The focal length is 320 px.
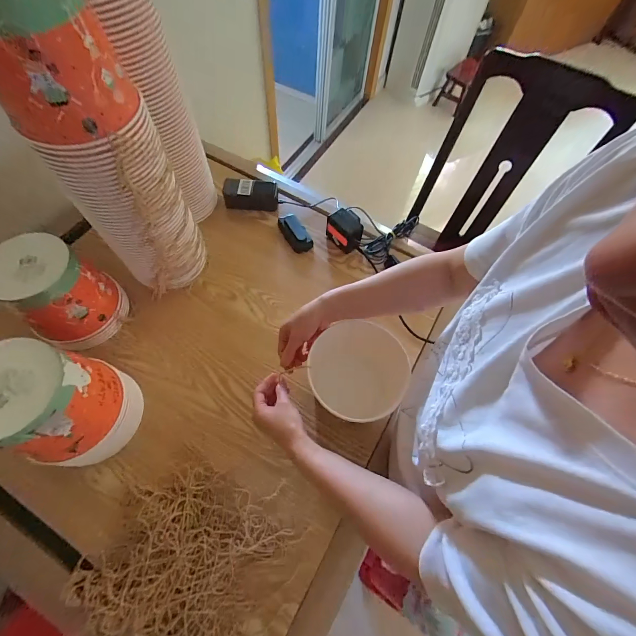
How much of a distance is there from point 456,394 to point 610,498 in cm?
14.2

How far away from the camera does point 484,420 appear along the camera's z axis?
280 mm

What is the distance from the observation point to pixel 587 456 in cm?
18.8

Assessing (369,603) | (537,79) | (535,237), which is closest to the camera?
(535,237)

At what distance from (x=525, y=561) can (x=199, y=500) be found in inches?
18.26

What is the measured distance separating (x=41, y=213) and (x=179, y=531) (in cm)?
70.7

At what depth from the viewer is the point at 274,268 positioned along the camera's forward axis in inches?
28.70

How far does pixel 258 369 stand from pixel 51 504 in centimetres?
38.3

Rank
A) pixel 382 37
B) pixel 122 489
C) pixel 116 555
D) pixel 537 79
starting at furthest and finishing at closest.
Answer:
pixel 382 37, pixel 537 79, pixel 122 489, pixel 116 555

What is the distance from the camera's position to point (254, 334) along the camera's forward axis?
0.646 metres

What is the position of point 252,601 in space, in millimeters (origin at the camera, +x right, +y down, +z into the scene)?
(-95, 412, 461)

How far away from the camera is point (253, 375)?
62.0 cm

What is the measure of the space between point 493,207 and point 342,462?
106.9 cm

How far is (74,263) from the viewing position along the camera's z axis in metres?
0.531

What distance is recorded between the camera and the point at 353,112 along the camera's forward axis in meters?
2.277

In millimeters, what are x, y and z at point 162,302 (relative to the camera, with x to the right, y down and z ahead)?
(-323, -32, 657)

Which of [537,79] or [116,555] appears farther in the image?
[537,79]

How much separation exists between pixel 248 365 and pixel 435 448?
0.409 metres

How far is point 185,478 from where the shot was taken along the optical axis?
516 mm

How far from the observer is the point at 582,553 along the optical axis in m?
0.168

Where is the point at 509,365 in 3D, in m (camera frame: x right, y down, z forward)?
(0.168, 0.042, 0.279)

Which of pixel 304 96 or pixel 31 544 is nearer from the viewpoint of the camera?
pixel 31 544

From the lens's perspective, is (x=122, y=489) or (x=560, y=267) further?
(x=122, y=489)
